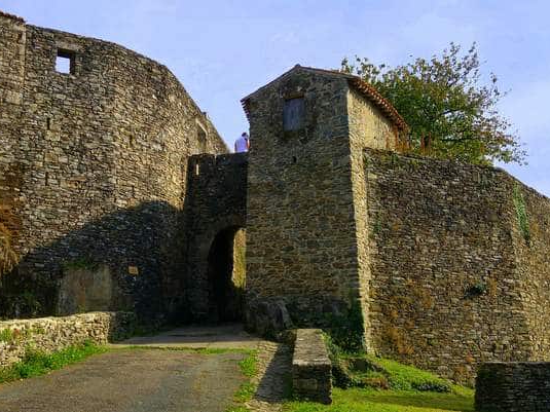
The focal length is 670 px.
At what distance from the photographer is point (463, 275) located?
19565 millimetres

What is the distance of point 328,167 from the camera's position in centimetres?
1836

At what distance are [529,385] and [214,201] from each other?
40.4ft

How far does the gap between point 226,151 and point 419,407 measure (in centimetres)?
2036

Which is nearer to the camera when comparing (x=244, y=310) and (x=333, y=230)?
(x=333, y=230)

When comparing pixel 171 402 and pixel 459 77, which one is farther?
pixel 459 77

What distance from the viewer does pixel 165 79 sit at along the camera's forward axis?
2272 centimetres

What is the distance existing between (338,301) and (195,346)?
4.14m

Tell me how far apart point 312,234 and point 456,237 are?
15.3 feet

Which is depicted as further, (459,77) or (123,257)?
(459,77)

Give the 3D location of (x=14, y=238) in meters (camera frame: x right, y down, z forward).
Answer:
(-7.19, 0.91, 18.25)

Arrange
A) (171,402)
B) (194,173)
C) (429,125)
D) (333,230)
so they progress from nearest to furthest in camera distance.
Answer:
1. (171,402)
2. (333,230)
3. (194,173)
4. (429,125)

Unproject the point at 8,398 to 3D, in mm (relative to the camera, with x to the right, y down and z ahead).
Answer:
(-3817, 2757, 9465)

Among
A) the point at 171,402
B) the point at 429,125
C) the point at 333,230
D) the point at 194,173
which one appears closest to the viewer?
the point at 171,402

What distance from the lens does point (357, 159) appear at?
1862 cm

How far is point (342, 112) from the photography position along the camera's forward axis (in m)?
18.4

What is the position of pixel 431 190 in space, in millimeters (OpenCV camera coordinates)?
(4550, -451, 19974)

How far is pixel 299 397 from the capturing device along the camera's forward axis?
10287 mm

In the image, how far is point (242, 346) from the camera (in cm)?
1498

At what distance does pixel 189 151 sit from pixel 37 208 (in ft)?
22.4

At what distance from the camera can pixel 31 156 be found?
62.8ft

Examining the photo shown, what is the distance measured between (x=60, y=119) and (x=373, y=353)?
11.3 meters

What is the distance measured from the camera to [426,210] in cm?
1965
